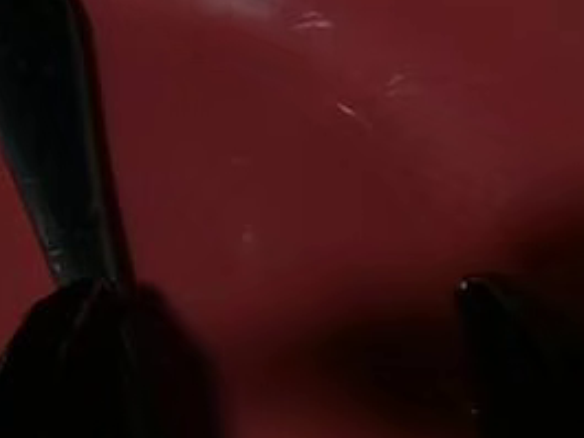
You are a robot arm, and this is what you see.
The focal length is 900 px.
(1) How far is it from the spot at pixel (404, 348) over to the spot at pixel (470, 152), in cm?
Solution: 3
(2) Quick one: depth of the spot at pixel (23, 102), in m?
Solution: 0.11
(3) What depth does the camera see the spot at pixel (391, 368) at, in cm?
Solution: 11
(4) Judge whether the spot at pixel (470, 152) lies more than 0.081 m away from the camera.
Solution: yep
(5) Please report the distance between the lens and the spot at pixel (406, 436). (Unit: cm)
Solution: 11
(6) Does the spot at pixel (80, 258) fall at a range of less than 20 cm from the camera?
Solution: yep
